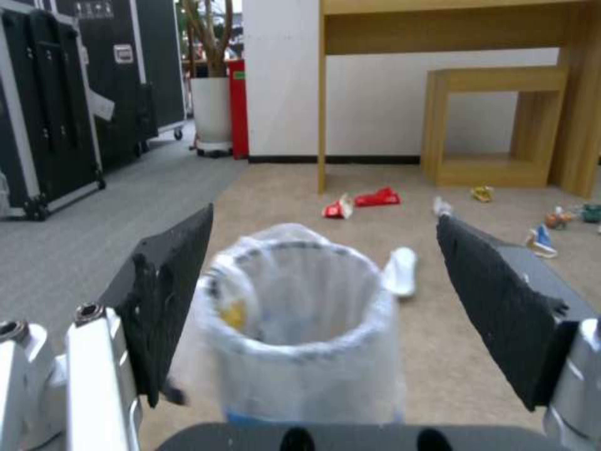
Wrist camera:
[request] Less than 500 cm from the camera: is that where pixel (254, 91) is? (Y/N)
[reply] Y
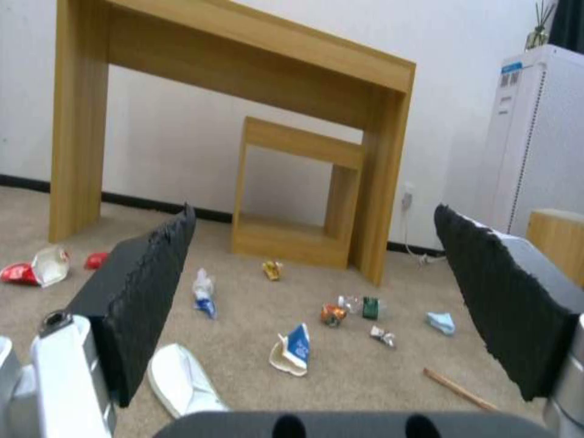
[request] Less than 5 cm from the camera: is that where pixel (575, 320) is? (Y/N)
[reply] N
